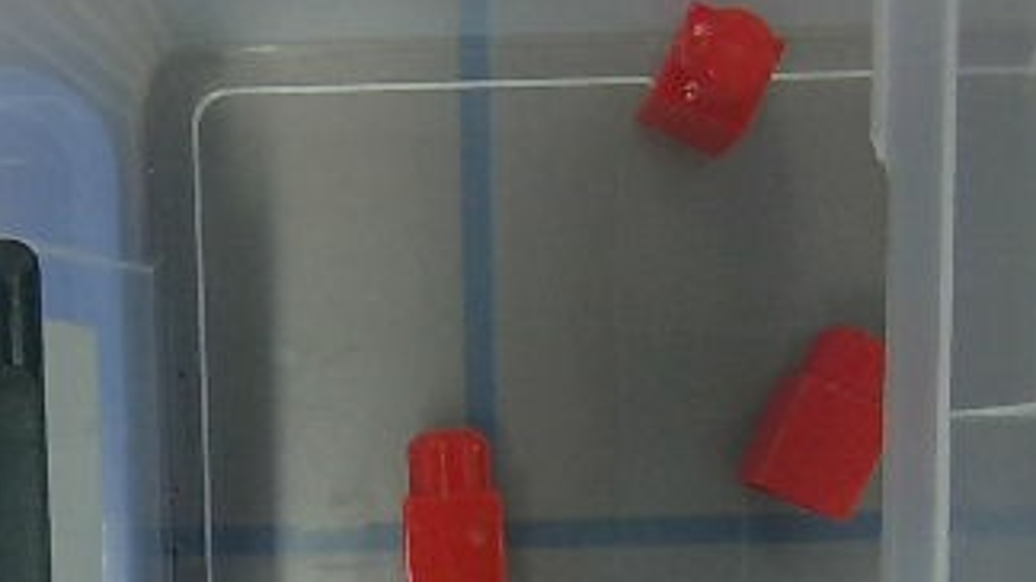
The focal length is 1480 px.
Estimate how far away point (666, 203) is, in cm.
48.2
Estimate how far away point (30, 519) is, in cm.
33.5
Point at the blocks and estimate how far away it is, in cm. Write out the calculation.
Location: (455, 522)
Edges: (404, 522), (503, 522)
Apparent span = 503 − 404 = 99 px
Actual span ≈ 3.0 cm
Depth = focal length × actual span / apparent span = 1480 × 3.0 / 99 = 44.8 cm
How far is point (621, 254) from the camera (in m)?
0.48
